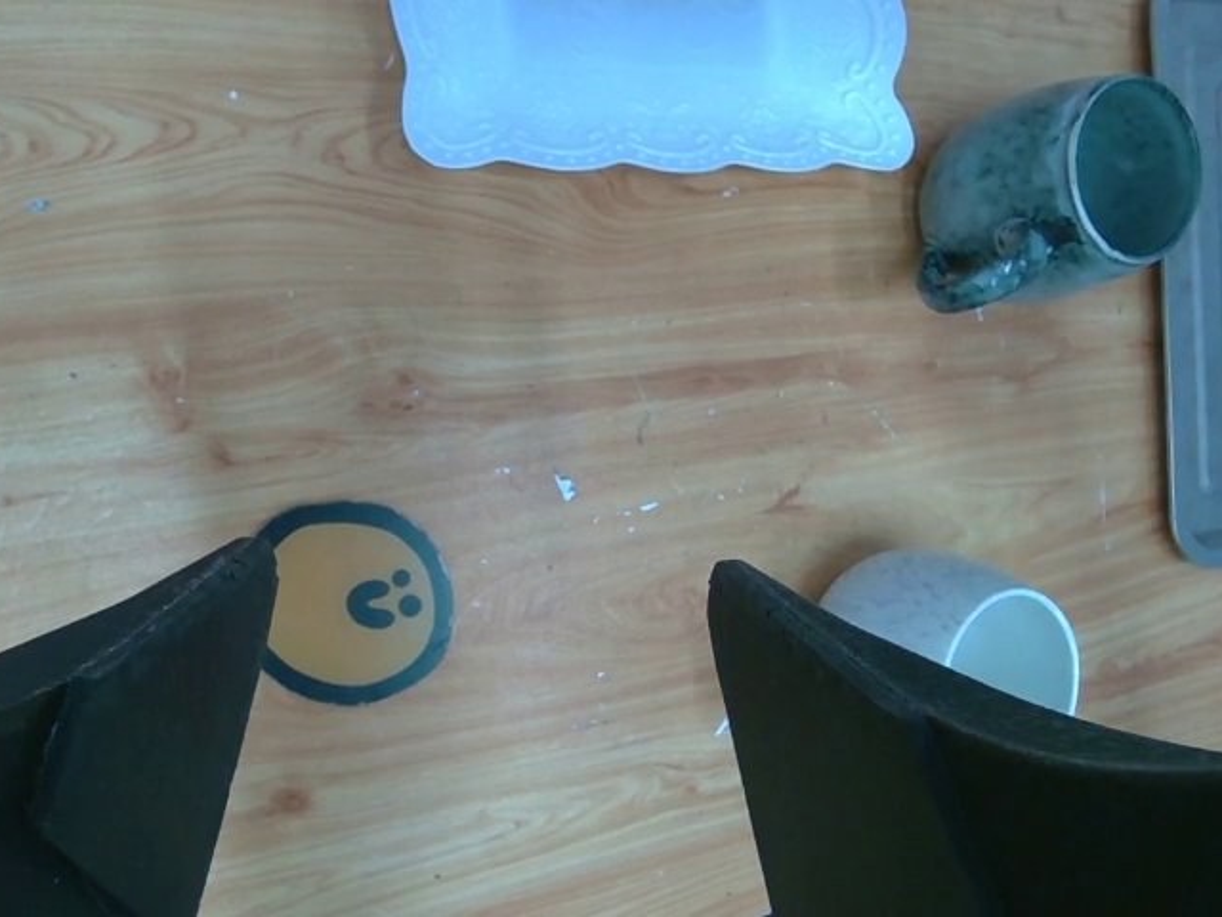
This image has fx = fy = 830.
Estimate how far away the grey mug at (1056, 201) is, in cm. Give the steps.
Actual span ≈ 8.8 cm
Edge pixels: (1038, 91), (1071, 291)
Span in pixels = √((1071 − 1038)² + (291 − 91)²) = 203 px
Distance = focal length × actual span / span in pixels = 830 × 8.8 / 203 = 36.0 cm
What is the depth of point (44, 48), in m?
0.297
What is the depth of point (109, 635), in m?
0.097
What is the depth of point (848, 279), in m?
0.407
